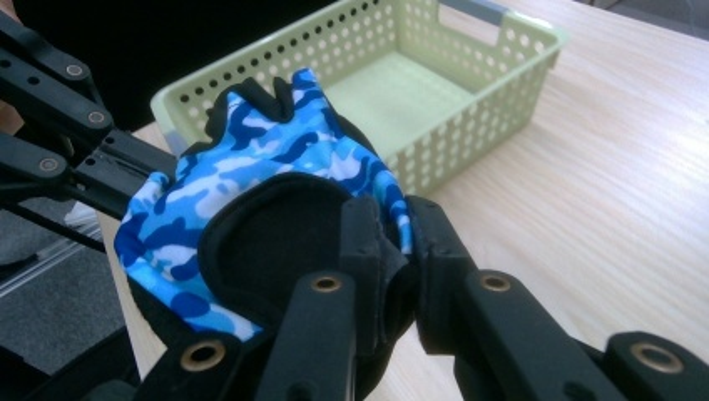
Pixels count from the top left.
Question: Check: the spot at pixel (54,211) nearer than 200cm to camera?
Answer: Yes.

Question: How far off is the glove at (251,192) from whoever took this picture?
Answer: 10cm.

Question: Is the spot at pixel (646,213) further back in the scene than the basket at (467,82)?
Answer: No.

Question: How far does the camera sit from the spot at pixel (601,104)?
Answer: 34cm.

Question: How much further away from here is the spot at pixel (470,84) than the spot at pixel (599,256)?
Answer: 13cm.

